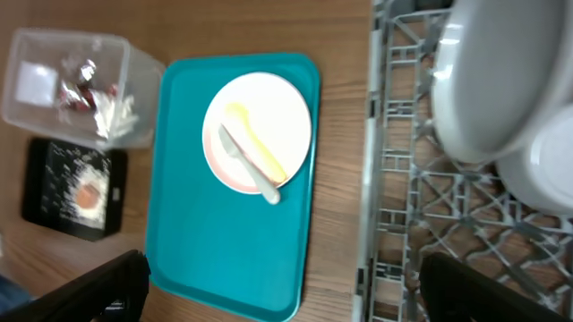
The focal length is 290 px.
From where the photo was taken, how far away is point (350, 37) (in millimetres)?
422

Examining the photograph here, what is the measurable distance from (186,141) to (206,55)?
0.518 ft

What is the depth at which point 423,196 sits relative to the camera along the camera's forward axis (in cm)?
37.0

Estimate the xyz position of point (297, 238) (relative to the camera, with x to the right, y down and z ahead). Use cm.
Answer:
(2.1, 11.8, 43.6)

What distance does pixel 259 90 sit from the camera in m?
0.46

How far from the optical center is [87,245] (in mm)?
613

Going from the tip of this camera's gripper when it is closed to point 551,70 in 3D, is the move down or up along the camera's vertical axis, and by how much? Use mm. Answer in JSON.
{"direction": "up", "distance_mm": 99}

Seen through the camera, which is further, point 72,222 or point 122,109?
point 72,222

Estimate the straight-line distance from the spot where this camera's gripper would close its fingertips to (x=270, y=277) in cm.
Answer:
38.6

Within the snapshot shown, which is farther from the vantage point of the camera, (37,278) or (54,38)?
(37,278)

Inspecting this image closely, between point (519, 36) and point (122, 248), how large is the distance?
0.68 metres

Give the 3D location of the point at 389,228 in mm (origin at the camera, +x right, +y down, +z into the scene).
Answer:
(140, 91, 383)

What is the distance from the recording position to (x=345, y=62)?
423 millimetres

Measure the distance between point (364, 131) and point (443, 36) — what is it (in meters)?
0.15

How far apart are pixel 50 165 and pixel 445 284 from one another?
32.60 inches

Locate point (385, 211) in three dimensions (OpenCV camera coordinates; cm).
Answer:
(13.5, 6.9, 38.5)

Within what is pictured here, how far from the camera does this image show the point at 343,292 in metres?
0.41

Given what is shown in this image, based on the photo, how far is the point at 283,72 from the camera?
18.06 inches

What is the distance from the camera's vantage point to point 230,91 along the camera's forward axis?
0.48 m

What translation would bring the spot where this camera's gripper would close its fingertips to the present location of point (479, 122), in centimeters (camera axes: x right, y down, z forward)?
(19.0, -7.1, 18.5)

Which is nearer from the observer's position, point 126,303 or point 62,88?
point 126,303

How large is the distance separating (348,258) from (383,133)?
18.0 cm

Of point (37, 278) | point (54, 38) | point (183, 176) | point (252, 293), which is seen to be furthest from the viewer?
point (37, 278)

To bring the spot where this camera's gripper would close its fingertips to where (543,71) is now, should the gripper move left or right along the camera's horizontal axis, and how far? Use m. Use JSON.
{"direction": "right", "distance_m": 0.195}

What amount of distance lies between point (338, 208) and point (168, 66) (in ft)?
1.35

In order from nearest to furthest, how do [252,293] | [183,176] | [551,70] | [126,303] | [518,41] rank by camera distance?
[126,303], [551,70], [518,41], [252,293], [183,176]

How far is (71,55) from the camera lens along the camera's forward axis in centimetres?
63.6
